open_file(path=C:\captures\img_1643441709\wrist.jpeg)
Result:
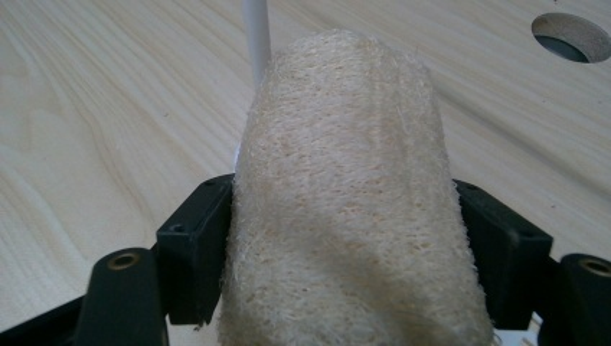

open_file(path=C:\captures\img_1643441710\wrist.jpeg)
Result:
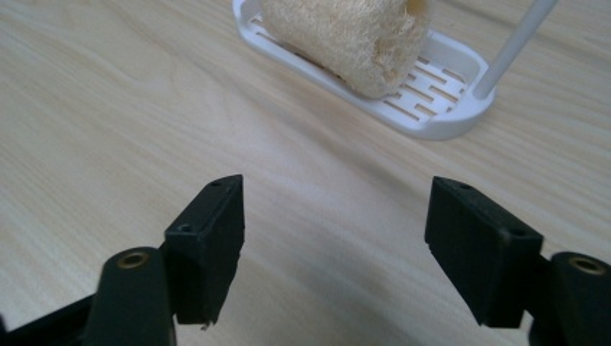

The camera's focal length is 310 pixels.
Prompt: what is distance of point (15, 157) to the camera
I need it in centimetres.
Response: About 16 cm.

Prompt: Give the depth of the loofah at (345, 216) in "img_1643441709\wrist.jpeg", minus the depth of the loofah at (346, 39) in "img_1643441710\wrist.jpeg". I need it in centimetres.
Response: -8 cm.

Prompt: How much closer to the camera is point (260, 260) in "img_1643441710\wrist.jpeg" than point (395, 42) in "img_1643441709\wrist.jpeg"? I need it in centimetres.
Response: 6 cm.

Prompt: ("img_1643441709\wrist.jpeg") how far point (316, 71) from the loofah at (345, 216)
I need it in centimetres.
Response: About 3 cm.

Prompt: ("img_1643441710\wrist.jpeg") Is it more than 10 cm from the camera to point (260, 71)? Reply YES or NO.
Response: YES.

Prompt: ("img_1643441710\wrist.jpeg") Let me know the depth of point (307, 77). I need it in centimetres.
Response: About 18 cm.

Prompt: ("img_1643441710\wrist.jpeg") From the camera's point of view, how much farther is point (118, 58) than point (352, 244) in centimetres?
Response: About 5 cm.

